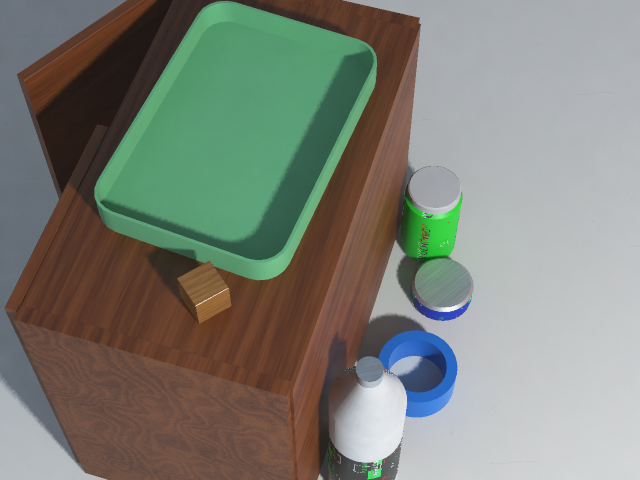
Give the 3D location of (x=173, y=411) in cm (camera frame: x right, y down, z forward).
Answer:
(-15.4, 18.1, 127.9)

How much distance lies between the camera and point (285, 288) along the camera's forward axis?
1.218 meters

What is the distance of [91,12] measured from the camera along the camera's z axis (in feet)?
6.465

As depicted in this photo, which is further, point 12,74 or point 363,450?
point 12,74

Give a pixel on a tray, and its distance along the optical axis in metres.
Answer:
(238, 139), 1.312 metres

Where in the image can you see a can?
(441, 289)

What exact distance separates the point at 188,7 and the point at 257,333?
43.7 centimetres

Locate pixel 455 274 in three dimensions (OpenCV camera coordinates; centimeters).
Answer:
(18.6, 4.7, 166.8)

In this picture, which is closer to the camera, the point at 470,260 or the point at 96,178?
the point at 96,178

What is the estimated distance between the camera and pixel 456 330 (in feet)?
5.452

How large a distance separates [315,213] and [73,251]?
9.92 inches

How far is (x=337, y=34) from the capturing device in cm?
134.9

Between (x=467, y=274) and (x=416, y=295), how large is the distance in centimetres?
7.8

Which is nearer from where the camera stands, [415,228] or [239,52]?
[239,52]

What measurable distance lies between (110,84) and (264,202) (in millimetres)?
327

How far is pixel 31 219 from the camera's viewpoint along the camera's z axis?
1.760 metres

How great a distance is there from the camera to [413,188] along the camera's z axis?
161.4 cm

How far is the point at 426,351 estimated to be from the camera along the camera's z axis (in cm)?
162.3

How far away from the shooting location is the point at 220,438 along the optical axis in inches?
51.31
